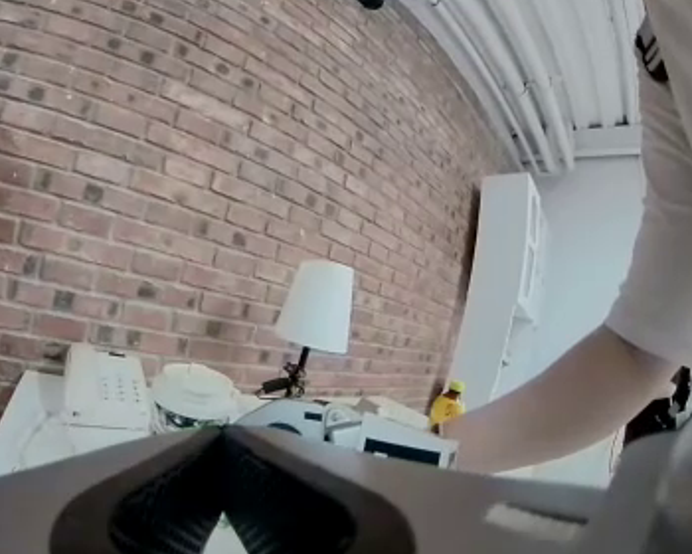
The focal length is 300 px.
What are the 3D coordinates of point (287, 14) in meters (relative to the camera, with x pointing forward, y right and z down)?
(0.776, -0.114, -0.831)

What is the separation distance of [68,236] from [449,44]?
2.13m

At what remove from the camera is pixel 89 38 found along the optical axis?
382 mm

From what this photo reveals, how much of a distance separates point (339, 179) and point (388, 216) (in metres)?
0.29

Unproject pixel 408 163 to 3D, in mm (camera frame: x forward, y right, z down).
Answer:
(1279, 276, -469)

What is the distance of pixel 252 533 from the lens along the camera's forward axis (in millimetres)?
80

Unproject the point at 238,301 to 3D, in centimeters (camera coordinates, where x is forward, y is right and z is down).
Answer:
(73.0, -27.1, 6.4)

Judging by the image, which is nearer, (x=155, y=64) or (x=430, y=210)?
(x=155, y=64)

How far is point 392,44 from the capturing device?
1.20 metres

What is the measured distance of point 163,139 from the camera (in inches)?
21.39

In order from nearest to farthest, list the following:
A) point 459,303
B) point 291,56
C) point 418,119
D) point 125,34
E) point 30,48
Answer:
1. point 30,48
2. point 125,34
3. point 291,56
4. point 418,119
5. point 459,303

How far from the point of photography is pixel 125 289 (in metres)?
0.51

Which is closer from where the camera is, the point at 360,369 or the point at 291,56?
the point at 291,56

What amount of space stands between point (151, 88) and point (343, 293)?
0.63 meters

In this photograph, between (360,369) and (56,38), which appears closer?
(56,38)

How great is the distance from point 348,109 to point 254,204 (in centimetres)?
52.8

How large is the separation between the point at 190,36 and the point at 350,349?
1088mm

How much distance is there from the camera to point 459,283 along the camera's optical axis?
177.8 cm

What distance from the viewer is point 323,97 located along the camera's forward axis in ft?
2.95

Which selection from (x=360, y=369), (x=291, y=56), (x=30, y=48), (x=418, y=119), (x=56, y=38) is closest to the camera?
(x=30, y=48)

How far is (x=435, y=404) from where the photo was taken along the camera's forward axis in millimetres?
638

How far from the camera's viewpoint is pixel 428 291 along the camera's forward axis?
1.49 meters

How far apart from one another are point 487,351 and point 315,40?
159.5 cm
